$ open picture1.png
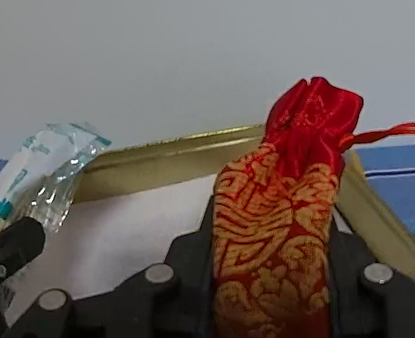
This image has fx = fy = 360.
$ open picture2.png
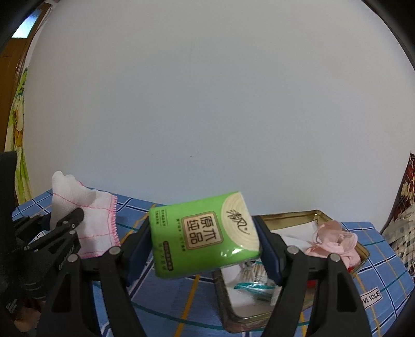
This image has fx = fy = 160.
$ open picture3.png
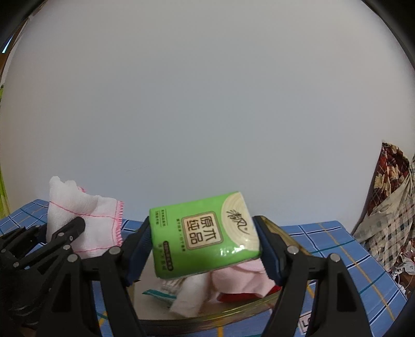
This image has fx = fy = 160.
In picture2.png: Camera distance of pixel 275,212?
That's 305mm.
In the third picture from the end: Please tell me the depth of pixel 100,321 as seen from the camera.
Close to 76mm.
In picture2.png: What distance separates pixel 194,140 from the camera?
Somewhere near 288mm.
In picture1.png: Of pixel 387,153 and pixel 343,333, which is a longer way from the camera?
Farther: pixel 387,153
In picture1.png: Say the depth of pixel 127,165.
Roughly 305mm from the viewpoint.
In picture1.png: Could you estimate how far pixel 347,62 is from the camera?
Somewhere near 310mm.
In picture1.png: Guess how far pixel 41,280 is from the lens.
I'd say 237mm.
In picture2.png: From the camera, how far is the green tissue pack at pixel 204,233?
I'd estimate 90mm.
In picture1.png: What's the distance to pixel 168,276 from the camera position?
Estimated at 83mm.
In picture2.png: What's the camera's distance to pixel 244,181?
It's roughly 295mm from the lens.
